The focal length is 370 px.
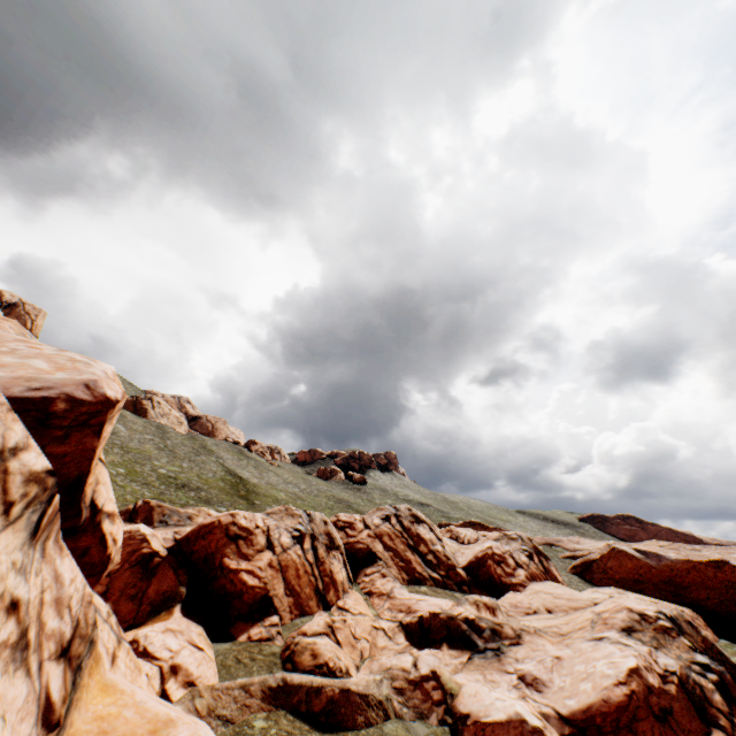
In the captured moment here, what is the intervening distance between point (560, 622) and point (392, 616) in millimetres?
12573

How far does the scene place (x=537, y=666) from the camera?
22250 millimetres

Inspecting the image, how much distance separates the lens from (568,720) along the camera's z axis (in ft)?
59.6

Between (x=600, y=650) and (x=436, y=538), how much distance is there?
24.5 meters

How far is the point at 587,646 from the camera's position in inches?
882

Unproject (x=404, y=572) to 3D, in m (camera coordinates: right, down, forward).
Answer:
(3.81, 21.44, 38.66)

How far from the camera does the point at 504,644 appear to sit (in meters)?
25.3

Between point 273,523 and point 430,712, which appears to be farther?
point 273,523

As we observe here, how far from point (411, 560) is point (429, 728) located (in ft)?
70.6

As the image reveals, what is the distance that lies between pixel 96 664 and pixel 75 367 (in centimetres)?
832

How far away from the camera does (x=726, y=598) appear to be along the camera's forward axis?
45.3 metres

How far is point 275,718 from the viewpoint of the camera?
57.8 feet

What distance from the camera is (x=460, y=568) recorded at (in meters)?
40.8

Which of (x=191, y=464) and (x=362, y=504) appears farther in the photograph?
(x=362, y=504)

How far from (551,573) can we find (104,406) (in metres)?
50.9

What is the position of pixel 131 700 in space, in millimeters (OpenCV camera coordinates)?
(-5765, 8121, 8977)

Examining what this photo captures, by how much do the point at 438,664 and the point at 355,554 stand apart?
700 inches

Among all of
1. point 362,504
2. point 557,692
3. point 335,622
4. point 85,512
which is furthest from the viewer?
point 362,504

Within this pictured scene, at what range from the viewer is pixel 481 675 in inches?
885

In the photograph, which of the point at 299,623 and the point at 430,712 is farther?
the point at 299,623

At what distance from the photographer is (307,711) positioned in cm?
1831

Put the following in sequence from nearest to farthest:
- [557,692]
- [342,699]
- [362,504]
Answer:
[342,699]
[557,692]
[362,504]

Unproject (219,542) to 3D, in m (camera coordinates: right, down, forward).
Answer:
(-10.84, 12.69, 26.80)
